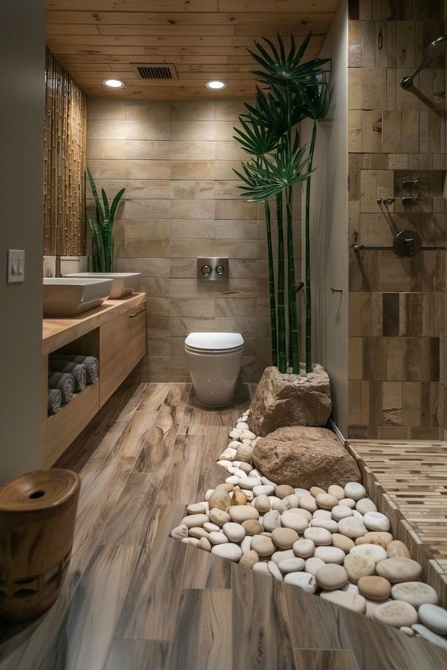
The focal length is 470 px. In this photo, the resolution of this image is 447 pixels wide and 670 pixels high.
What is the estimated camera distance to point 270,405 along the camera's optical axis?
266 centimetres

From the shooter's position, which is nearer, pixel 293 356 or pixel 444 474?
pixel 444 474

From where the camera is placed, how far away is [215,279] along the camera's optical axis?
399cm

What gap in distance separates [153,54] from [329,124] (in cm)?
129

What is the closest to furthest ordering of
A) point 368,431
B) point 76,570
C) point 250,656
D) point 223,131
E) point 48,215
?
point 250,656
point 76,570
point 368,431
point 48,215
point 223,131

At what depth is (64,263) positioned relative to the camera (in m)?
3.46

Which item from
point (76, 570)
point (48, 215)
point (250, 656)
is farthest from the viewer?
point (48, 215)

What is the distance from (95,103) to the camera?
3.90 meters

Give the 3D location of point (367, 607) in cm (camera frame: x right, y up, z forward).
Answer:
(43, -81, 140)

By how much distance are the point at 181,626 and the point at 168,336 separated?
114 inches

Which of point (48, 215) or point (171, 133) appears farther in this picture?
point (171, 133)

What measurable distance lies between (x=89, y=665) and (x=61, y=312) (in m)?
1.51

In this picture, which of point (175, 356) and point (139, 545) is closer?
point (139, 545)

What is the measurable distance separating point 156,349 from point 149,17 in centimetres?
240

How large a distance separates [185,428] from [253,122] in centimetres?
195

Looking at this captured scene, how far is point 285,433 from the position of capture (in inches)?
97.2

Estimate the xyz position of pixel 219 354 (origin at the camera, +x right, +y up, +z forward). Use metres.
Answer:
(-0.03, -0.13, 3.21)

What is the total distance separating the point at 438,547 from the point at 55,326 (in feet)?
5.45

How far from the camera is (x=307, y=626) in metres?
1.31

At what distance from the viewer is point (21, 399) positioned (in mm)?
1531

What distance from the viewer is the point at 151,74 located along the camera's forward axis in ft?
11.2

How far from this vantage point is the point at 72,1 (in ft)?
8.33

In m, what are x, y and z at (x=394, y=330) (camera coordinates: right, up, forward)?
(0.88, 0.02, 2.44)
